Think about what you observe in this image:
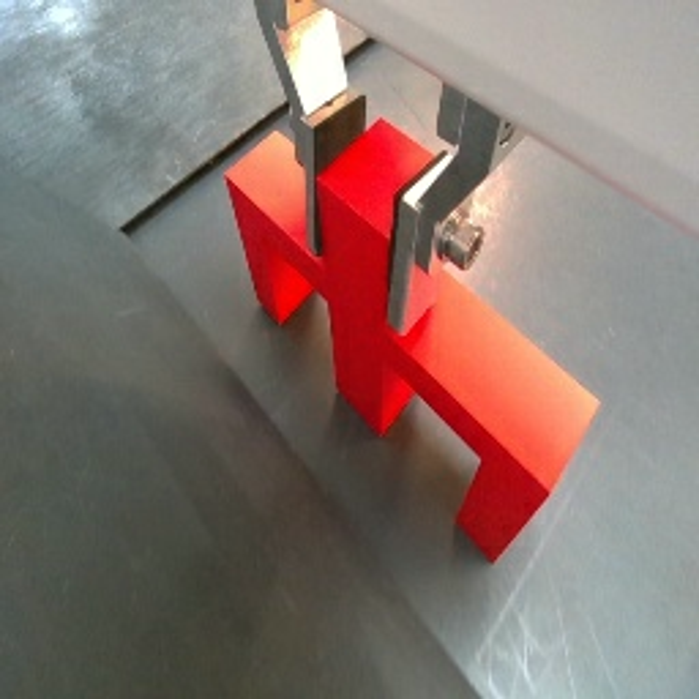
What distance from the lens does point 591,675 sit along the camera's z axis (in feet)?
0.520

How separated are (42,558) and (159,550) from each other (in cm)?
2.8

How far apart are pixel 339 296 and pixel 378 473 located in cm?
6.6

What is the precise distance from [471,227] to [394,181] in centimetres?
3.2

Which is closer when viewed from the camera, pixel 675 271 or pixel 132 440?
pixel 132 440

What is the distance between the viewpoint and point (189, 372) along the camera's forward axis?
193mm

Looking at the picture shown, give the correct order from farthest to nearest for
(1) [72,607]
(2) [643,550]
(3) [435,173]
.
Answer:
(2) [643,550], (3) [435,173], (1) [72,607]

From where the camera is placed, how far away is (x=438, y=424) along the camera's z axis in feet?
0.673

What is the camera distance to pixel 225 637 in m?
0.111

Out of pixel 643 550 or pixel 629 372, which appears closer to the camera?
pixel 643 550

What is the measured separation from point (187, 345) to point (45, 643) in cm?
13.2

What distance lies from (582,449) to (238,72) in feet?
0.900

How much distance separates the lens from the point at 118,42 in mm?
262

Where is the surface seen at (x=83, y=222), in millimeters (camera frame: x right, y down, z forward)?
(-147, -56, 242)

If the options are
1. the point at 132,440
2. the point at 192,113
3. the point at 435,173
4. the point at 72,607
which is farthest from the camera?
the point at 192,113

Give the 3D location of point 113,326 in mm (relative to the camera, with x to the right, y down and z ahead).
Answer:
(-98, -9, 183)

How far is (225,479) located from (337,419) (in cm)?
6.9

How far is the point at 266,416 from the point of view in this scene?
0.209m

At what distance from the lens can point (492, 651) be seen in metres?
0.164

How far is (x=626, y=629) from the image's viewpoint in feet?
0.539

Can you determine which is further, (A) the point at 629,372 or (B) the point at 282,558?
(A) the point at 629,372

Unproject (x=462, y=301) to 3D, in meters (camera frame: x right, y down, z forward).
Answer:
(0.046, -0.014, 0.162)

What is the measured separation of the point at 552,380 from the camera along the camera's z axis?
0.478 ft
